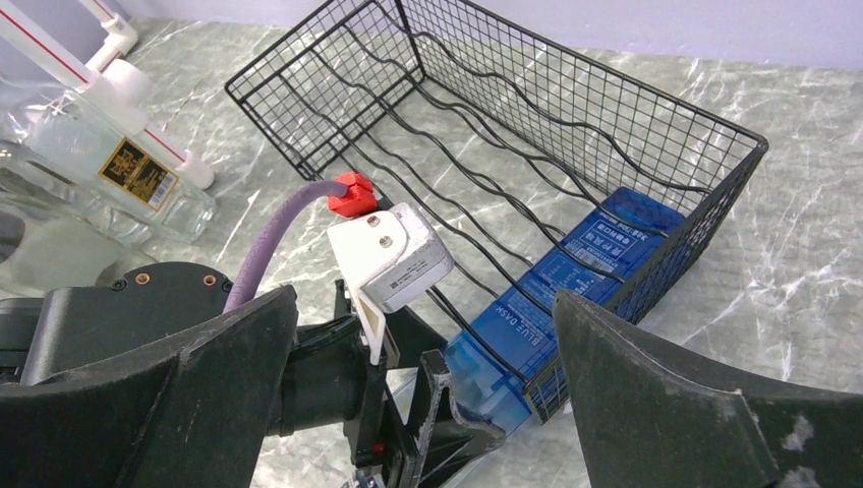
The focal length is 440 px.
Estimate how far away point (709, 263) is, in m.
0.371
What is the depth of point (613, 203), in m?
0.343
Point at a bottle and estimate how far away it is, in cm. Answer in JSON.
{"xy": [52, 122], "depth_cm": 37.5}
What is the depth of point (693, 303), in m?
0.359
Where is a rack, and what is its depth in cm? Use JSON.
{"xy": [385, 61], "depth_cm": 55.8}
